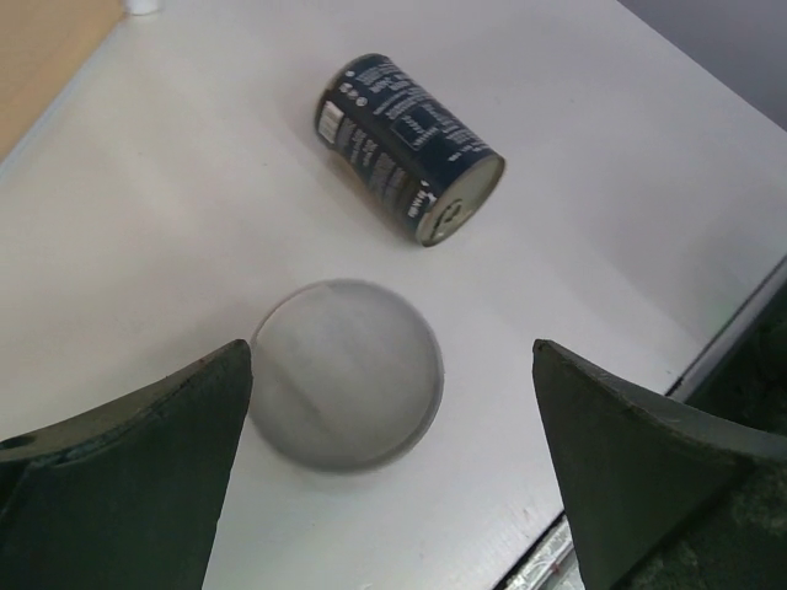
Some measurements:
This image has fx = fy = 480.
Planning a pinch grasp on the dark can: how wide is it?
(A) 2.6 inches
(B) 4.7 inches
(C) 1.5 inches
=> (A)
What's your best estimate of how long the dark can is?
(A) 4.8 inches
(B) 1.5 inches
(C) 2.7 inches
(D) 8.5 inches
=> (A)
